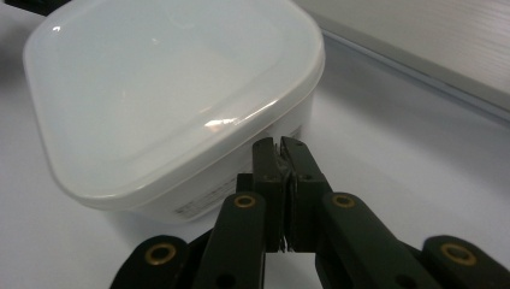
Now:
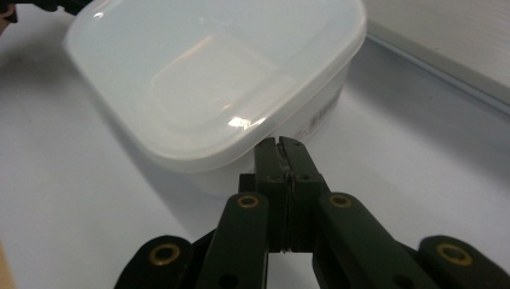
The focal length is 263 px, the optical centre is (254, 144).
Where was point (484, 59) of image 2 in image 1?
[394, 31]
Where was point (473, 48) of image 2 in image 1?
[386, 22]
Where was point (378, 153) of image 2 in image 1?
[305, 126]
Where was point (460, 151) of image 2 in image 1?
[379, 116]
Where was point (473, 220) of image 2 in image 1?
[389, 178]
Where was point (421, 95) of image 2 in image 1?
[346, 70]
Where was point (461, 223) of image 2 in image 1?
[378, 181]
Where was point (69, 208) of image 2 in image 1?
[15, 206]
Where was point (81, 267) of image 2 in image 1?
[25, 261]
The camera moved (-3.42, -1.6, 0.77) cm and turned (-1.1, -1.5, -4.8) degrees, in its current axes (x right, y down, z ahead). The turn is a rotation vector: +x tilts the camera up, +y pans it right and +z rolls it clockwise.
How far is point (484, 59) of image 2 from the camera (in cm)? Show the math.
In image 1: (394, 31)
Lens distortion: small
Without the rotation = (394, 31) rotated by (1.1, 1.5, 4.8) degrees = (414, 36)
Shift in x = 414 − 484 = -70 px
Pixels from centre = 414 − 254 = 160 px
Depth = (focal length × move right − pixels from centre × move ahead) / shift = (263 × (-3.42) − 160 × 0.77) / (-70) = (-899.46 − 123.2) / (-70) = -1022.66 / (-70) = 14.6 cm
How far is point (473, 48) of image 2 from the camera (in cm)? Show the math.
In image 1: (386, 22)
Lens distortion: small
Without the rotation = (386, 22) rotated by (1.1, 1.5, 4.8) degrees = (406, 26)
Shift in x = 406 − 473 = -67 px
Pixels from centre = 406 − 254 = 152 px
Depth = (focal length × move right − pixels from centre × move ahead) / shift = (263 × (-3.42) − 152 × 0.77) / (-67) = (-899.46 − 117.04) / (-67) = -1016.5 / (-67) = 15.2 cm
